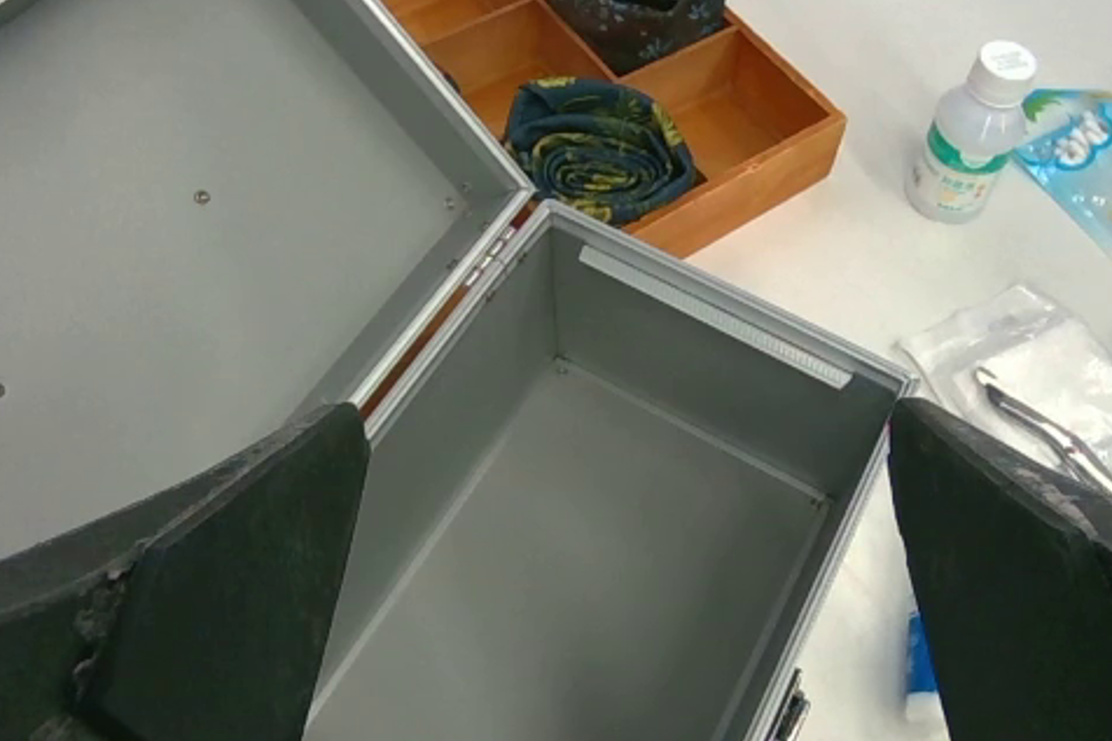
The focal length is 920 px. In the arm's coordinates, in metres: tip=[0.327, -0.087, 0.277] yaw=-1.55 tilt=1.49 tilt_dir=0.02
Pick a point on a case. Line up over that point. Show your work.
Case: at (188, 199)
Where the gripper would land: (621, 722)
Error right in the picture ≈ -0.145 m
Error up in the picture ≈ 0.133 m
Picture right, in the arm's axes = (cos(yaw), sin(yaw)) = (cos(-1.55), sin(-1.55)) = (0.021, -1.000)
Picture up, in the arm's axes = (-sin(yaw), cos(yaw)) = (1.000, 0.021)
Move = error right × picture right + error up × picture up = -0.145 × (0.021, -1.000) + 0.133 × (1.000, 0.021) = (0.130, 0.148) m
Target = tip + move = (0.327, -0.087) + (0.130, 0.148) = (0.457, 0.061) m
Distance to move = √(0.130² + 0.148²) = 0.197 m
Lined up before the move (within 0.02 m)? 0.197 ≥ 0.02, so no
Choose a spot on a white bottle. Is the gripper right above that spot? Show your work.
White bottle: at (977, 129)
Where the gripper would land: (621, 722)
Error right in the picture ≈ 0.178 m
Error up in the picture ≈ 0.262 m
Picture right, in the arm's axes = (cos(yaw), sin(yaw)) = (cos(-1.55), sin(-1.55)) = (0.021, -1.000)
Picture up, in the arm's axes = (-sin(yaw), cos(yaw)) = (1.000, 0.021)
Move = error right × picture right + error up × picture up = 0.178 × (0.021, -1.000) + 0.262 × (1.000, 0.021) = (0.266, -0.172) m
Target = tip + move = (0.327, -0.087) + (0.266, -0.172) = (0.593, -0.259) m
Distance to move = √(0.266² + (-0.172)²) = 0.317 m
Lined up (within 0.02 m)? 0.317 ≥ 0.02, so no
